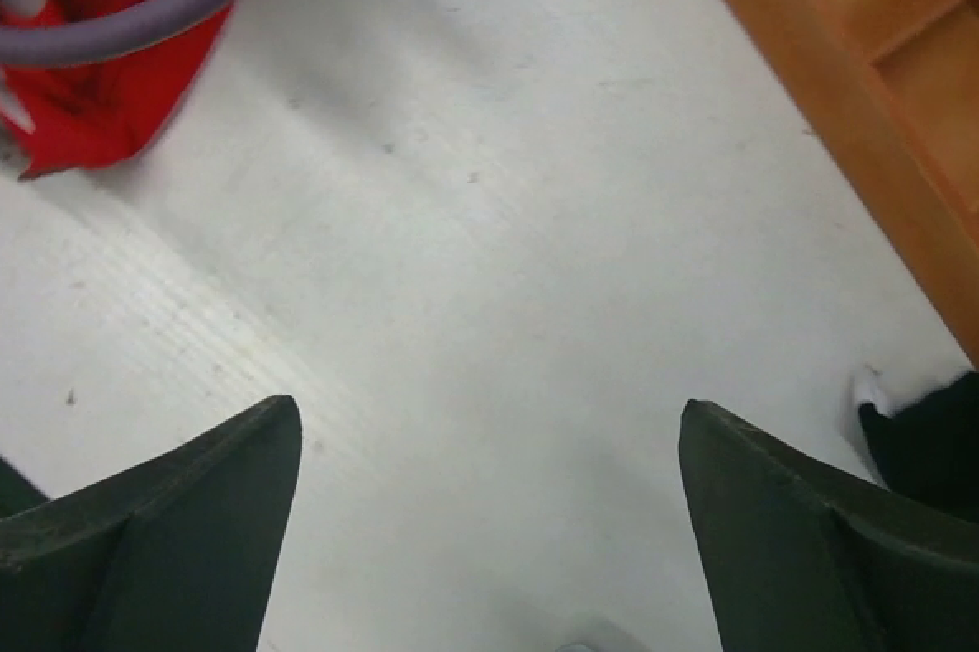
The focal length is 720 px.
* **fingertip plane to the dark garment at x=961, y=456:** 6.2 centimetres
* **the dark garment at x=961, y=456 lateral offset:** right 18.9 centimetres
